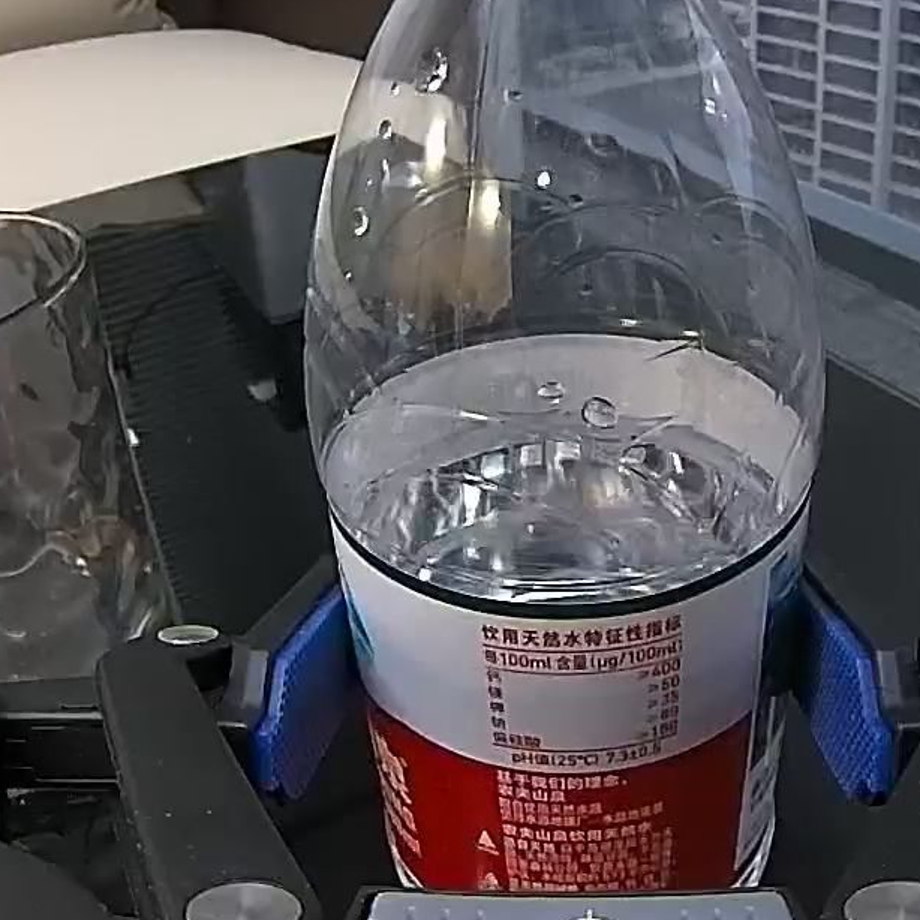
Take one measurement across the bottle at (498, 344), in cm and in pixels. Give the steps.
Physical span ≈ 5.4 cm
Opposite edges: (307, 363), (815, 315)
Span in the image = √((815 - 307)² + (363 - 315)²) = 510 px
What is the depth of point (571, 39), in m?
0.103
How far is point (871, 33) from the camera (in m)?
1.313
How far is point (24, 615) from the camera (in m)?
0.188
